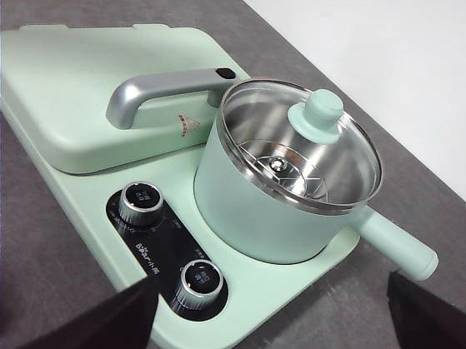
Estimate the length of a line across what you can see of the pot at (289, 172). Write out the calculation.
True size ≈ 14.8 cm
Edge pixels: (311, 256), (330, 92)
Size in the image = √((330 − 311)² + (256 − 92)²) = 165 px
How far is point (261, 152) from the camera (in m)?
0.39
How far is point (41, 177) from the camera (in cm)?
36.7
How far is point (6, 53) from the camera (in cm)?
32.6
